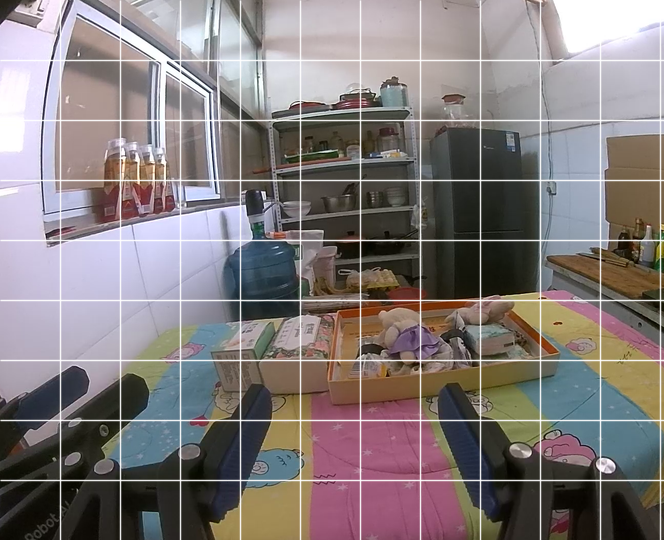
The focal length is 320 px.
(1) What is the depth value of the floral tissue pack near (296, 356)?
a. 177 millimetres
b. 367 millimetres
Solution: b
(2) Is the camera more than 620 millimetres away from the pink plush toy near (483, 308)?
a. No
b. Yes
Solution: a
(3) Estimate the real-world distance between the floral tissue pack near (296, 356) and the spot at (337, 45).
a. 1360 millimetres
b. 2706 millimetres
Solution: b
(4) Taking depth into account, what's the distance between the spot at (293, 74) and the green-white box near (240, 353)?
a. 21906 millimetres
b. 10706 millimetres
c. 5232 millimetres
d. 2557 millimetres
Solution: d
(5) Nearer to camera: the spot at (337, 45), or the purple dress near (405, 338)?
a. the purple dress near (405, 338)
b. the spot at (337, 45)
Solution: a
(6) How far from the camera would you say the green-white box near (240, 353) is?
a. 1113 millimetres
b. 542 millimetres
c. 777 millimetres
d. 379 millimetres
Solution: d
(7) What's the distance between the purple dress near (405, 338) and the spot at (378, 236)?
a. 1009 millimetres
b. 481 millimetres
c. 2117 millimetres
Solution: c
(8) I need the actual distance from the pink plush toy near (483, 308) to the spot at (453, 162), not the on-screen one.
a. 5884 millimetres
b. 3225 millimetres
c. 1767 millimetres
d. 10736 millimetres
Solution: c
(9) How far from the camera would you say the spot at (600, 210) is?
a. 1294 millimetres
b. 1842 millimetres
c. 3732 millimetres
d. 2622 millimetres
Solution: a
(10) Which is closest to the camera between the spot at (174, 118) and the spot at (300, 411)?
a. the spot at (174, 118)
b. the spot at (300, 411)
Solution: b
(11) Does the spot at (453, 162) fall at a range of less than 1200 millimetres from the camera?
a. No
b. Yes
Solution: a
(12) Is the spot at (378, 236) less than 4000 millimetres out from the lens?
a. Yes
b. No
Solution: a
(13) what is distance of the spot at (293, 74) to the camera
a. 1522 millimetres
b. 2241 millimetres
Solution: b
